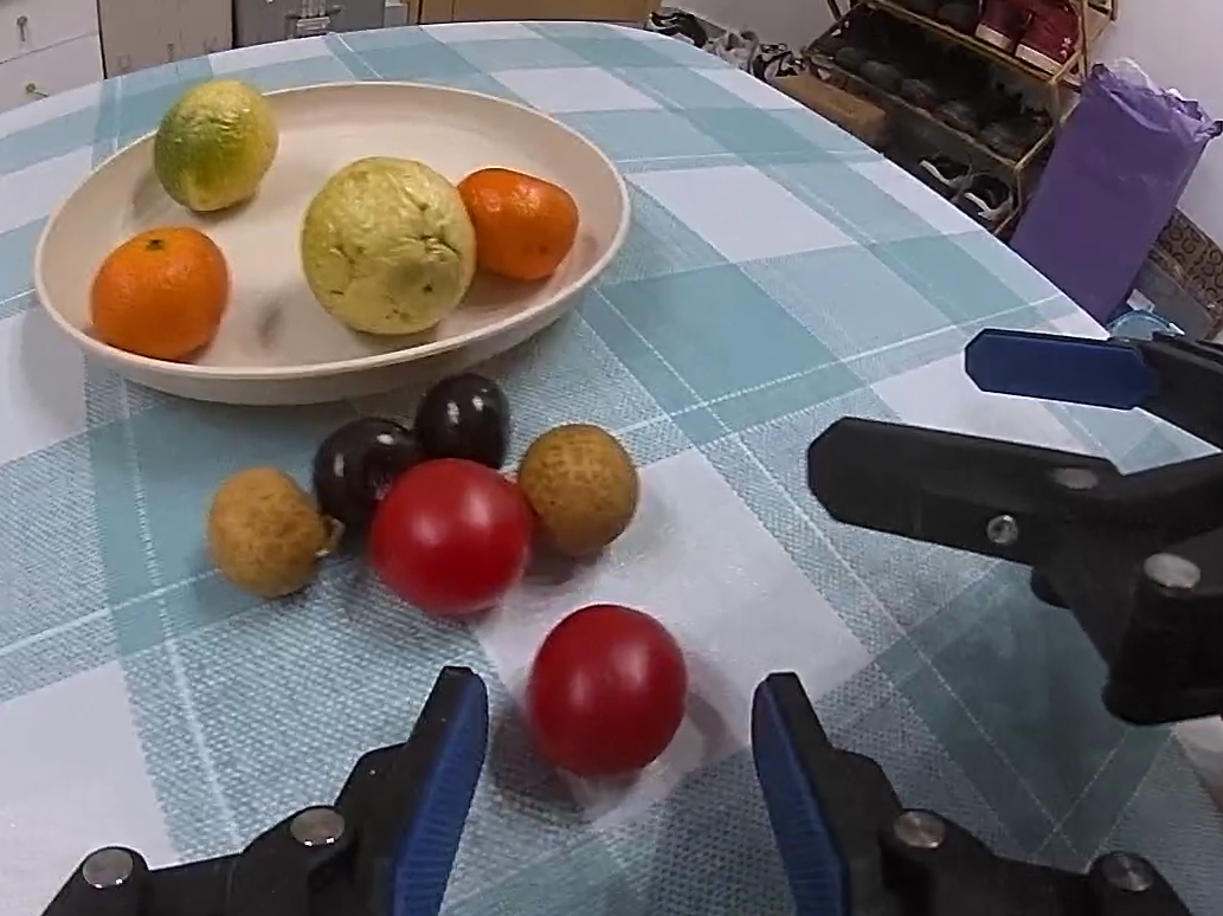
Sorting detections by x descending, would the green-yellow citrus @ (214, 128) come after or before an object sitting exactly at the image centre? after
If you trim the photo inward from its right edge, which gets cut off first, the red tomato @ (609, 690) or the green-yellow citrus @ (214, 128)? the red tomato
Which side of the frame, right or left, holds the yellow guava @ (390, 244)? left
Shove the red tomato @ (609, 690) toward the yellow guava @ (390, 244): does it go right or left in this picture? left
